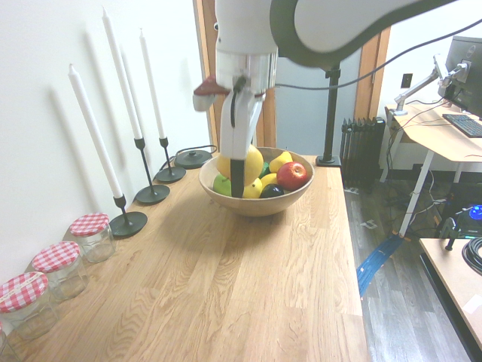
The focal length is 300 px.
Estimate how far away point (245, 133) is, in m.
0.382
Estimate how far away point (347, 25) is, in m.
0.277
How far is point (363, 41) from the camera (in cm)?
29.4
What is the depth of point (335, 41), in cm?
28.6
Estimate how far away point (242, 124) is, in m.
0.377
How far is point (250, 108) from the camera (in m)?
0.388
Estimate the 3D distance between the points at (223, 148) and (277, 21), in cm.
16.4
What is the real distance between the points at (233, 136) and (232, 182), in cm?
12.3
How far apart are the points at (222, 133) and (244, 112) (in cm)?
3.9
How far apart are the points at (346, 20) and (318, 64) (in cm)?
4.9
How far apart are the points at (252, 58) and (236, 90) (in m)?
0.057
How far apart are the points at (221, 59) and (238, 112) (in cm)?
8.6
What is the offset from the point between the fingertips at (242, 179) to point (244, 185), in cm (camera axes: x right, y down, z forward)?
0.4, 0.9, -4.8
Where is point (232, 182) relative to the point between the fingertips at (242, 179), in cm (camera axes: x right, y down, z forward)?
-1.6, 0.5, -4.6
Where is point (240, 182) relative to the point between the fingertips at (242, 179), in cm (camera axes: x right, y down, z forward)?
-0.3, 0.5, -5.0
